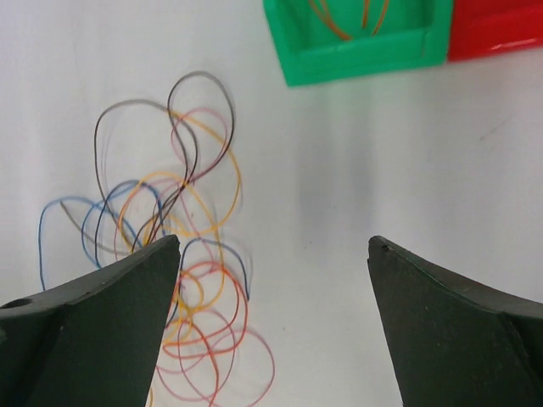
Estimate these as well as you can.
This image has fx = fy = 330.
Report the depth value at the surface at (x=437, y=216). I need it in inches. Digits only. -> 10.6
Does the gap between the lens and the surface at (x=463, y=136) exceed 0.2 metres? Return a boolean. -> true
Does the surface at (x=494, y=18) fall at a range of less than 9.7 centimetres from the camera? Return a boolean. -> false
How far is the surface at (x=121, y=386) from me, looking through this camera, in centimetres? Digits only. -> 9.4
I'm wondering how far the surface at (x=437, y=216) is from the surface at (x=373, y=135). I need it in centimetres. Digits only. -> 8.5
